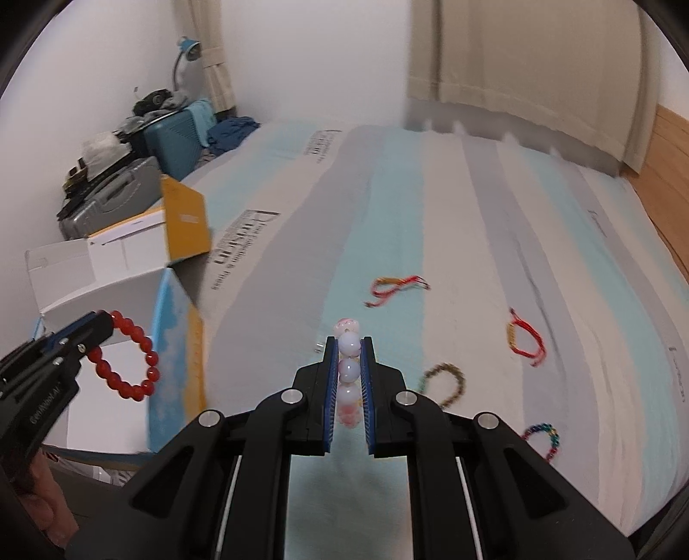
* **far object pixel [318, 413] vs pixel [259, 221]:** pixel [259, 221]
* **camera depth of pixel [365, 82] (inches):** 35.1
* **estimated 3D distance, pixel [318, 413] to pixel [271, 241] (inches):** 18.7
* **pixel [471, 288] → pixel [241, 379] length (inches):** 14.6
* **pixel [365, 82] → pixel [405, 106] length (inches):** 7.7
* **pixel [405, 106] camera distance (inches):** 37.0
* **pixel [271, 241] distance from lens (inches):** 20.1
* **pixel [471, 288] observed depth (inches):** 16.1
